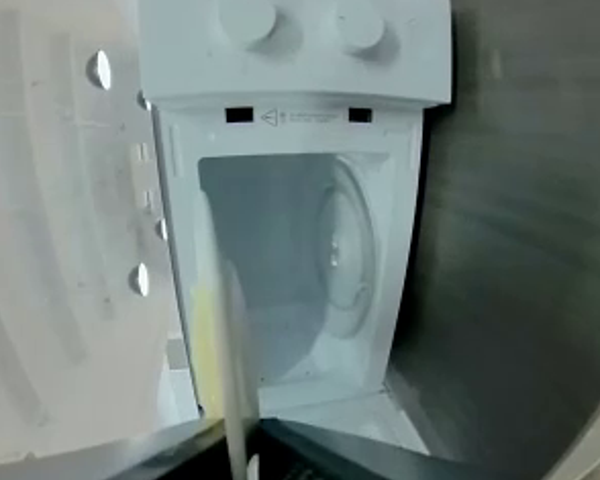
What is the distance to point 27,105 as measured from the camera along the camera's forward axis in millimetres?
3350

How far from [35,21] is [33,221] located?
3221 millimetres

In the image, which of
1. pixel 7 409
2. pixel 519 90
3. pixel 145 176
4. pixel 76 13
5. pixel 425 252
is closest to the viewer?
pixel 519 90

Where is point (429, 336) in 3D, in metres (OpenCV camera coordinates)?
(0.141, 0.100, 0.315)

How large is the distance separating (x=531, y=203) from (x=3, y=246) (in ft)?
15.497

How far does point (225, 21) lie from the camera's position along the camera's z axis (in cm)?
17.5

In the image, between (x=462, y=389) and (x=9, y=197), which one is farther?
(x=9, y=197)

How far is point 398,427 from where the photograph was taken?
33.2 centimetres

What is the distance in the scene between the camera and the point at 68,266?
4.365m

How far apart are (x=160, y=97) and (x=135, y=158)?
725.0cm

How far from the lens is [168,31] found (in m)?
0.173

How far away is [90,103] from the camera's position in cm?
507.2

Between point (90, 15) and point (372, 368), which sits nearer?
point (372, 368)

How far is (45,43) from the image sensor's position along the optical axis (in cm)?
363.7

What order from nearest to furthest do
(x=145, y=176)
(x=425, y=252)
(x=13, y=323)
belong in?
(x=425, y=252), (x=13, y=323), (x=145, y=176)

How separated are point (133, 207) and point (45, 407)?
187.32 inches

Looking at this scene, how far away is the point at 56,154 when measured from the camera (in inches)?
162.70

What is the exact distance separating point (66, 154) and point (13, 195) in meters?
1.589

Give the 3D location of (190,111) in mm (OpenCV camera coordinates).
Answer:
(-80, -100, 218)

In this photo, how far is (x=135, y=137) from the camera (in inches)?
243.11

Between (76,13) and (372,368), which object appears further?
(76,13)

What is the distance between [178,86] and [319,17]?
10.9 centimetres

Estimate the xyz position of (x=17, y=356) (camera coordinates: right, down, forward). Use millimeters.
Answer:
(-3648, 1467, 2827)
